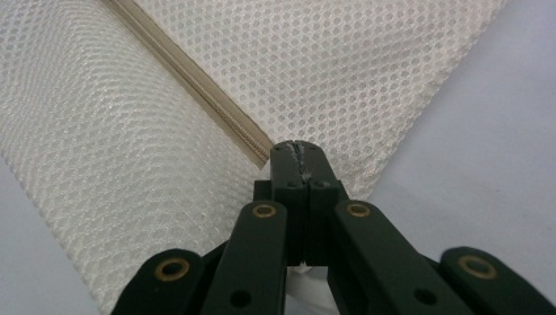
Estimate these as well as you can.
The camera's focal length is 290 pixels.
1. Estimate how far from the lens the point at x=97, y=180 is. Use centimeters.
10.0 centimeters
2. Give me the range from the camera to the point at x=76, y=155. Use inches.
4.1 inches
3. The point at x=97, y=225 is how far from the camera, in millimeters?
94 millimeters
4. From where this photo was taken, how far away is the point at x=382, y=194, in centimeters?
10.1 centimeters
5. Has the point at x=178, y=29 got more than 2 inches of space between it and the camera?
yes
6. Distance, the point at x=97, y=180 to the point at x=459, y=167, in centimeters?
13.1 centimeters
